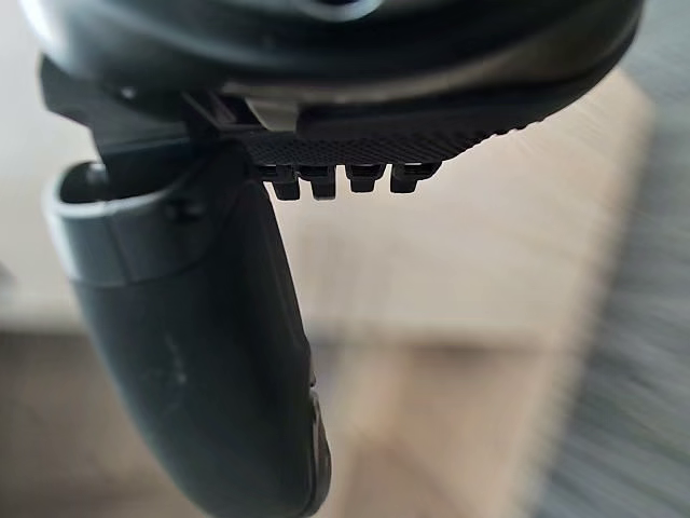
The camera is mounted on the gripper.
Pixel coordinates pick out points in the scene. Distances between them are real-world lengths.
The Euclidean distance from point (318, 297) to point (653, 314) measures 55.9 centimeters.
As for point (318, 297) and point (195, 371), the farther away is point (318, 297).
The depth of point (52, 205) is 4.5 centimeters.
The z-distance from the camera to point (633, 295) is 54.2 centimeters.
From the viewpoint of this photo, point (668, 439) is 47.4 centimeters away.
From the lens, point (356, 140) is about 6.6 centimeters away.
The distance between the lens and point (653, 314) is 51.6 centimeters.
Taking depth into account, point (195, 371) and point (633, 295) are 69.6 centimeters apart.
